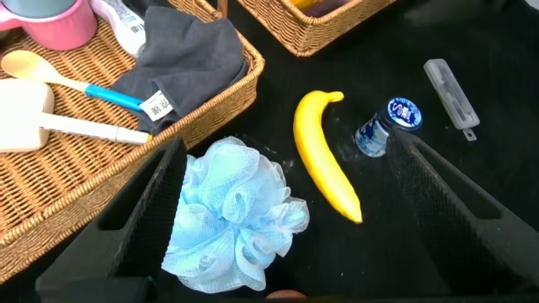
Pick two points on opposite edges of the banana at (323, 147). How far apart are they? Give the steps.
True size ≈ 15.5 cm
Opposite edges: (315, 91), (332, 206)
Size in pixels = √((332 - 315)² + (206 - 91)²) = 116 px
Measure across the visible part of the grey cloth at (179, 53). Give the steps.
True size ≈ 16.0 cm
Opposite edges: (121, 92), (228, 21)
Size in pixels = √((228 - 121)² + (92 - 21)²) = 128 px
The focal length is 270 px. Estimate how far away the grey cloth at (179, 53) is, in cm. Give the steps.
Depth = focal length · true size / size in pixels = 270 · 16.0 / 128 = 33.8 cm
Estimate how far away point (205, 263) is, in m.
0.207
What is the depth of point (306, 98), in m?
0.366
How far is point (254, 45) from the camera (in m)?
0.424
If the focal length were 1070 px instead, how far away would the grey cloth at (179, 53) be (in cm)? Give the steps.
Depth = focal length · true size / size in pixels = 1070 · 16.0 / 128 = 133.8 cm
